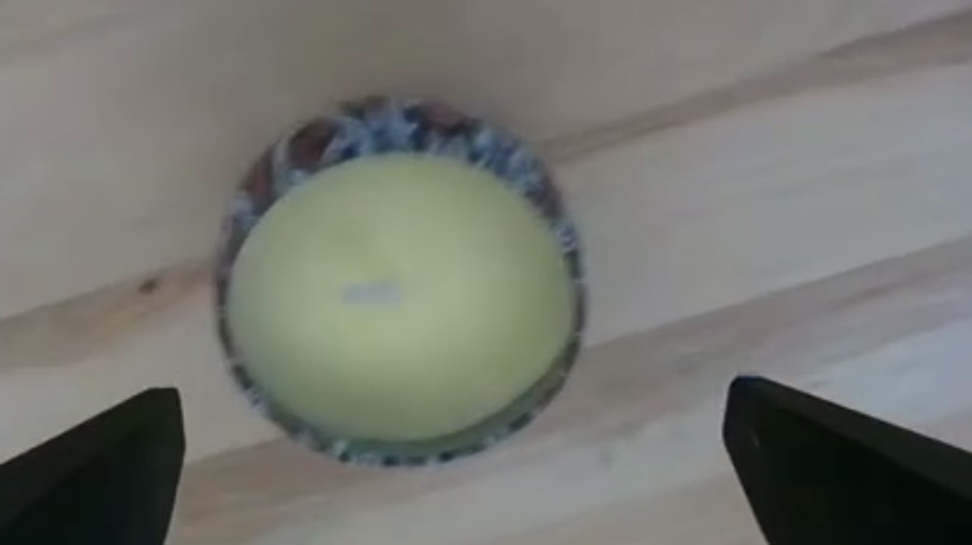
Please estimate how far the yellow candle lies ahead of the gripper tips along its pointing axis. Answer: 0.9 in
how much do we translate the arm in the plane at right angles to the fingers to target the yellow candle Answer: left 0.2 in, up 0.4 in
